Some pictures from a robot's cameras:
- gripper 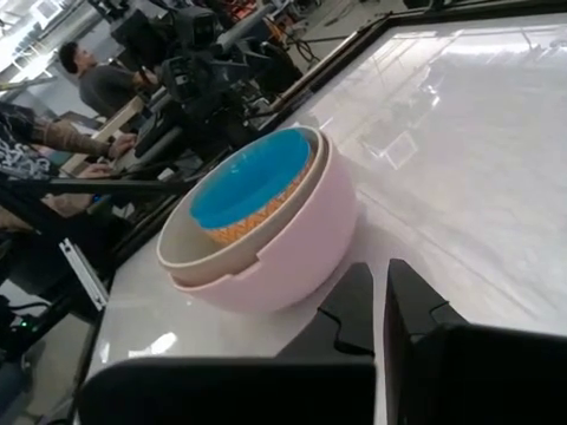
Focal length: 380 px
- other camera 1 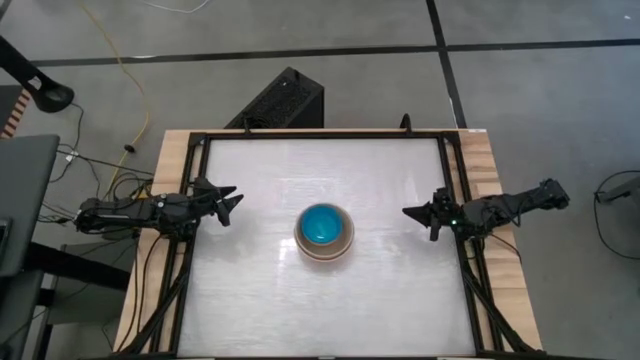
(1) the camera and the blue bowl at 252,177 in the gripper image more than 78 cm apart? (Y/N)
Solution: N
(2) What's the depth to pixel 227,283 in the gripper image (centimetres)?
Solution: I'd estimate 27.2 cm.
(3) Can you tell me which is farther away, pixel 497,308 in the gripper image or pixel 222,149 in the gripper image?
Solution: Pixel 222,149 in the gripper image, I'd say.
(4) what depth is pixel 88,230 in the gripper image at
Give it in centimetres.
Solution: Close to 82.2 cm.
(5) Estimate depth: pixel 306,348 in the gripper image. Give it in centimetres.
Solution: Approximately 6.6 cm.
